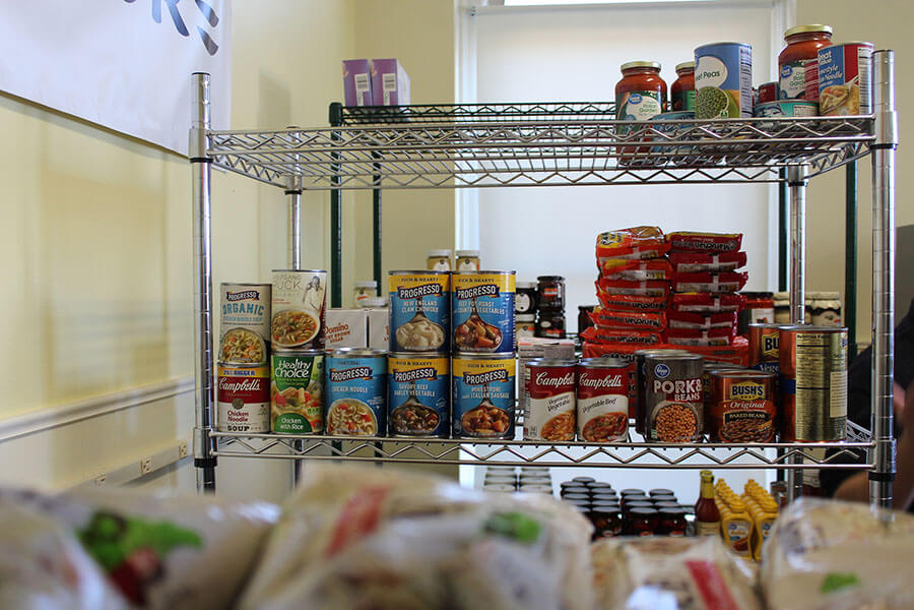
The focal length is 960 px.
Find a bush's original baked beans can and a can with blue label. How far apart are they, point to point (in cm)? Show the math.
Bush's original baked beans can: pixel (813, 383), depth: about 131.6 cm
Can with blue label: pixel (483, 395), depth: about 135.0 cm
Offset across the image: about 45.4 cm
Depth offset = 135.0 - 131.6 = 3.4 cm
Straight-line distance = sqrt(offset across the image^2 + depth offset^2) = sqrt(45.4^2 + 3.4^2) = 45.5 cm
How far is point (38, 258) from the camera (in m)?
1.231
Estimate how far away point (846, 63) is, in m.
1.311
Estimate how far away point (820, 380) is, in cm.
131.5
